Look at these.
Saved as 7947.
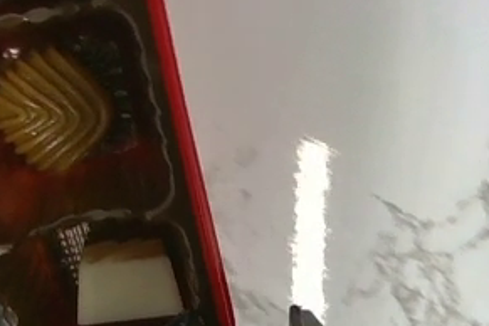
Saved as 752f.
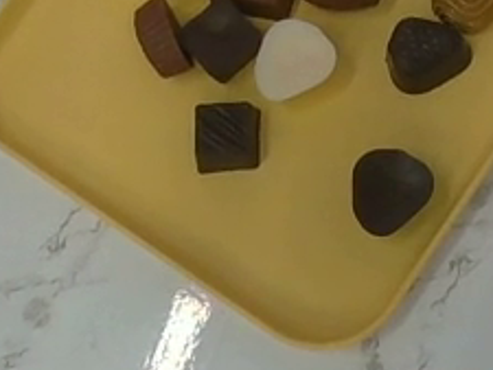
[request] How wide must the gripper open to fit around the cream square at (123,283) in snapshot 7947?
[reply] 0.8 inches or so.
